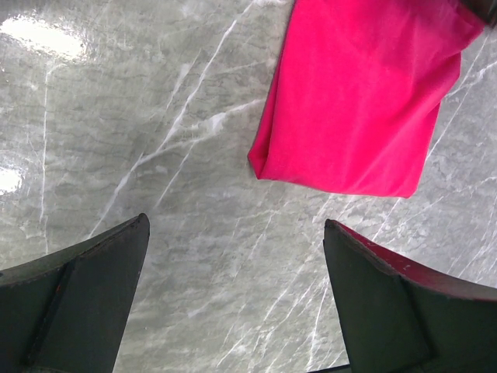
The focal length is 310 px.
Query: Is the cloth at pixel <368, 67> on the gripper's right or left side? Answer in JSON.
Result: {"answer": "right"}
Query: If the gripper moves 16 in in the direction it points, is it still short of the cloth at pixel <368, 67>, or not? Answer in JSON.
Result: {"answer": false}
